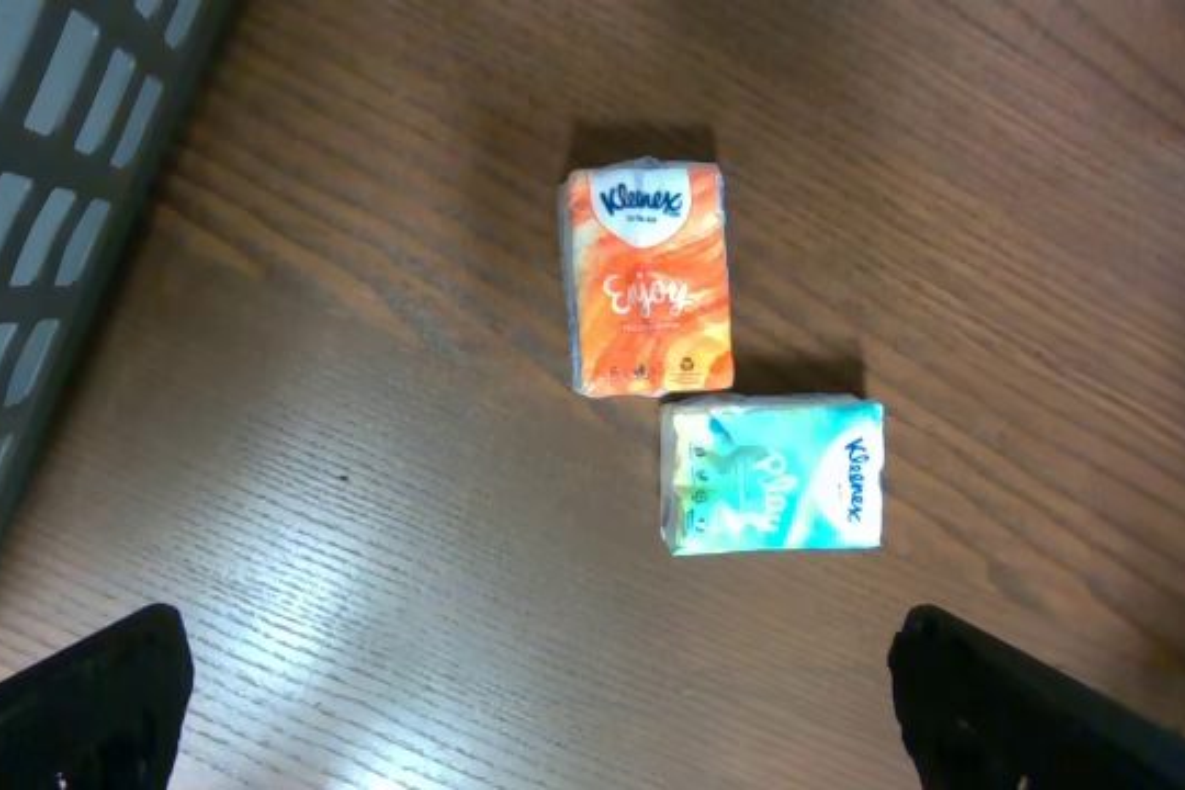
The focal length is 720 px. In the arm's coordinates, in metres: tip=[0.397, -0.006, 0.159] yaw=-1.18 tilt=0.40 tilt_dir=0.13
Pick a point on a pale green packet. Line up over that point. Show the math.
Pale green packet: pixel (771, 459)
Where the gripper would land: (482, 458)
Error right in the image ≈ 0.095 m
Error up in the image ≈ 0.004 m
Image right, in the arm's axes = (cos(yaw), sin(yaw)) = (cos(-1.18), sin(-1.18)) = (0.381, -0.925)
Image up, in the arm's axes = (-sin(yaw), cos(yaw)) = (0.925, 0.381)
Move = error right × image right + error up × image up = 0.095 × (0.381, -0.925) + 0.004 × (0.925, 0.381) = (0.040, -0.086) m
New position = tip + move = (0.397, -0.006) + (0.040, -0.086) = (0.437, -0.092) m
Length of the move = √(0.040² + (-0.086)²) = 0.095 m
Lined up to begin with (within 0.02 m)? 0.095 ≥ 0.02, so no
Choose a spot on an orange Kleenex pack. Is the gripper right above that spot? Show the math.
Orange Kleenex pack: pixel (644, 207)
Where the gripper would land: (482, 458)
Error right in the image ≈ 0.052 m
Error up in the image ≈ 0.086 m
Image right, in the arm's axes = (cos(yaw), sin(yaw)) = (cos(-1.18), sin(-1.18)) = (0.381, -0.925)
Image up, in the arm's axes = (-sin(yaw), cos(yaw)) = (0.925, 0.381)
Move = error right × image right + error up × image up = 0.052 × (0.381, -0.925) + 0.086 × (0.925, 0.381) = (0.099, -0.015) m
New position = tip + move = (0.397, -0.006) + (0.099, -0.015) = (0.496, -0.021) m
Length of the move = √(0.099² + (-0.015)²) = 0.100 m
Lined up (within 0.02 m)? 0.100 ≥ 0.02, so no
